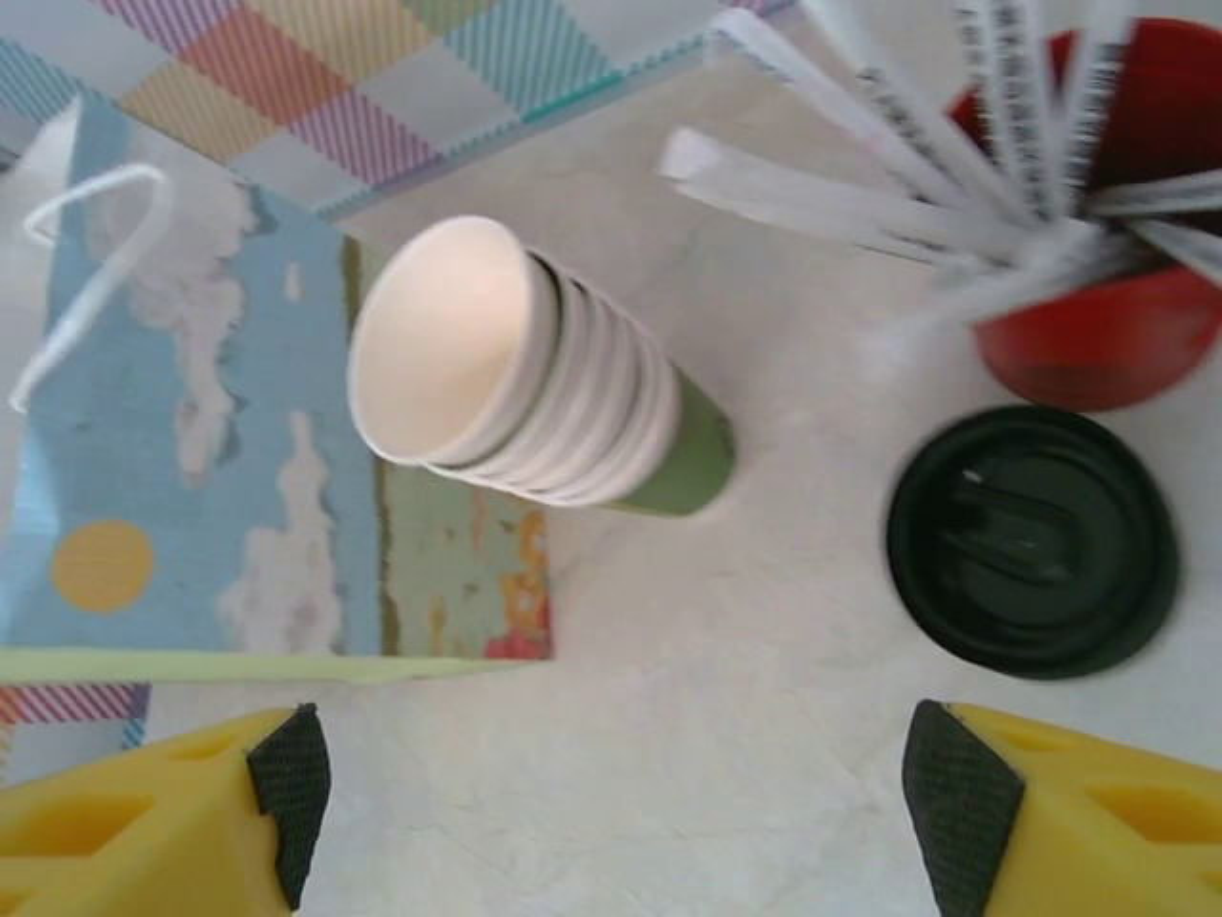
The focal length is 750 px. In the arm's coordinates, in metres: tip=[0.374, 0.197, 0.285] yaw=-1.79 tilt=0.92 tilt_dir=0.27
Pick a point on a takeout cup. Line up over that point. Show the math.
Takeout cup: pixel (516, 373)
Going straight down, the gripper lands at: (961, 717)
Gap right in the image: about -0.084 m
Gap up in the image: about 0.104 m
Image right, in the arm's axes = (cos(yaw), sin(yaw)) = (cos(-1.79), sin(-1.79)) = (-0.217, -0.976)
Image up, in the arm's axes = (-sin(yaw), cos(yaw)) = (0.976, -0.217)
Move = gap right * image right + gap up * image up = -0.084 * (-0.217, -0.976) + 0.104 * (0.976, -0.217) = (0.120, 0.059) m
Target = tip + move = (0.374, 0.197) + (0.120, 0.059) = (0.494, 0.256) m
Distance to move = sqrt(0.120^2 + 0.059^2) = 0.134 m
Lined up to begin with (within 0.02 m)? 0.134 >= 0.02, so no
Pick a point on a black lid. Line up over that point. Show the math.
Black lid: pixel (1032, 541)
Going straight down, the gripper lands at: (961, 717)
Gap right in the image: about 0.040 m
Gap up in the image: about 0.059 m
Image right, in the arm's axes = (cos(yaw), sin(yaw)) = (cos(-1.79), sin(-1.79)) = (-0.217, -0.976)
Image up, in the arm's axes = (-sin(yaw), cos(yaw)) = (0.976, -0.217)
Move = gap right * image right + gap up * image up = 0.040 * (-0.217, -0.976) + 0.059 * (0.976, -0.217) = (0.049, -0.052) m
Target = tip + move = (0.374, 0.197) + (0.049, -0.052) = (0.423, 0.145) m
Distance to move = sqrt(0.049^2 + (-0.052)^2) = 0.071 m
Lined up to begin with (within 0.02 m)? 0.071 >= 0.02, so no
